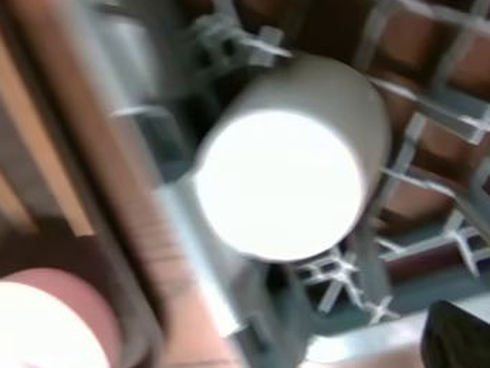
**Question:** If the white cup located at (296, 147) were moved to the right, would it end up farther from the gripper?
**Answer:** yep

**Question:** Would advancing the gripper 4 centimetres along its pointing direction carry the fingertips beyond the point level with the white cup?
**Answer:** nope

